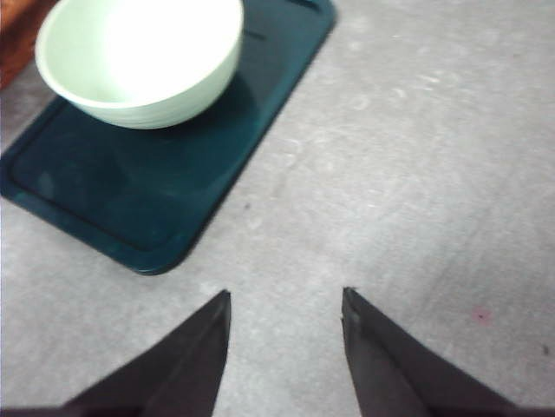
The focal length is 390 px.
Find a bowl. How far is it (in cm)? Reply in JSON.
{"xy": [141, 64], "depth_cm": 30.1}
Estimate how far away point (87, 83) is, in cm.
26.9
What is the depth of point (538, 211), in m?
0.25
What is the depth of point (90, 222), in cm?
26.5
